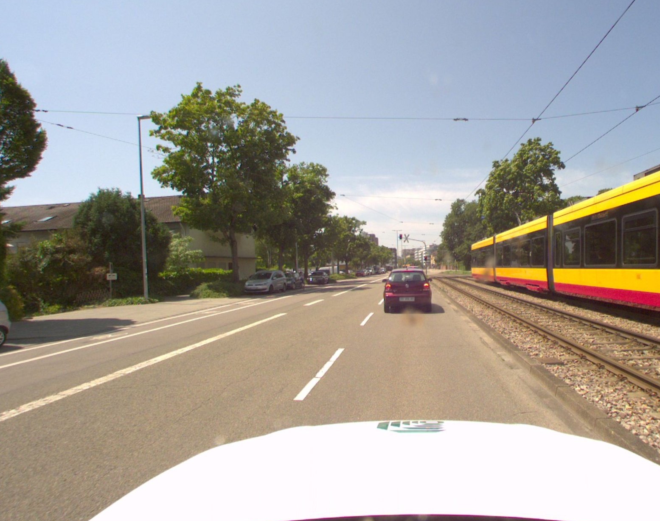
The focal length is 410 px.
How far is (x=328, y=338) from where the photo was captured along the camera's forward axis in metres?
8.99

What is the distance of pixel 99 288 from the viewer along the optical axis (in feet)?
85.3

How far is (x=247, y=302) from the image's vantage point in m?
23.2

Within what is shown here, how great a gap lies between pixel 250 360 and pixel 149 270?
2258cm

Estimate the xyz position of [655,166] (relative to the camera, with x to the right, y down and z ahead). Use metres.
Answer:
(7.61, -2.18, 8.45)

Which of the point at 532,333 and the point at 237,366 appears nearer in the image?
the point at 237,366

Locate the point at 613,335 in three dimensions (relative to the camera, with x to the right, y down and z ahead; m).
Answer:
(5.83, 1.54, 7.56)

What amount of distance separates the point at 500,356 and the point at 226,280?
28.1 m

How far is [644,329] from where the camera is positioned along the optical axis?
25.9 feet

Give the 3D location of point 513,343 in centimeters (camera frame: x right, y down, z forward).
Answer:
(344, 153, 720)

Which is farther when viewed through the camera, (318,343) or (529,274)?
(529,274)

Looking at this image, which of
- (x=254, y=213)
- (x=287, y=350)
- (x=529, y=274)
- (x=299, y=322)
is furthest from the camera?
(x=254, y=213)

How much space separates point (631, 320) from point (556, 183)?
154ft

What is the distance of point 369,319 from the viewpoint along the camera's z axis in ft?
39.7

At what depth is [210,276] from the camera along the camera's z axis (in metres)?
36.3

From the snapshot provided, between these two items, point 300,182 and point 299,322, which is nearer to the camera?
point 299,322

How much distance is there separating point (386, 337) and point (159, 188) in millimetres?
27349

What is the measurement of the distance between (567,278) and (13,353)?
15.5m

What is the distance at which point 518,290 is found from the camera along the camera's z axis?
21646 millimetres

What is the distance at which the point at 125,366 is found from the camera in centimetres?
747

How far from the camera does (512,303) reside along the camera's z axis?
15073mm

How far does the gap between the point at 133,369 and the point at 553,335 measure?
293 inches

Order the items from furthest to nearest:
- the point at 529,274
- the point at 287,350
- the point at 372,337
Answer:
1. the point at 529,274
2. the point at 372,337
3. the point at 287,350
